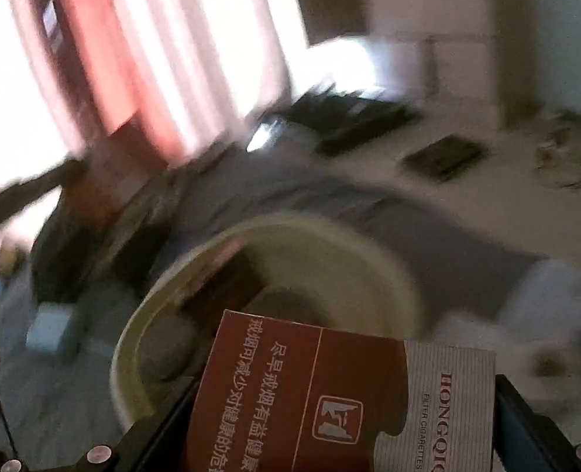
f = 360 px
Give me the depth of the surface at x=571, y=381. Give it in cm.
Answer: About 19.5 centimetres
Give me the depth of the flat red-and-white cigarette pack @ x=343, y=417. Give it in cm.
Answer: About 8.5 centimetres
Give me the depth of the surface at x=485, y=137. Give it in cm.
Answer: About 150.0 centimetres
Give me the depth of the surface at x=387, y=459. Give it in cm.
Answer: About 7.7 centimetres
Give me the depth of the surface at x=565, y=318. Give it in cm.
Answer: About 23.6 centimetres
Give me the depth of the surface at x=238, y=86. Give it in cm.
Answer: About 200.4 centimetres
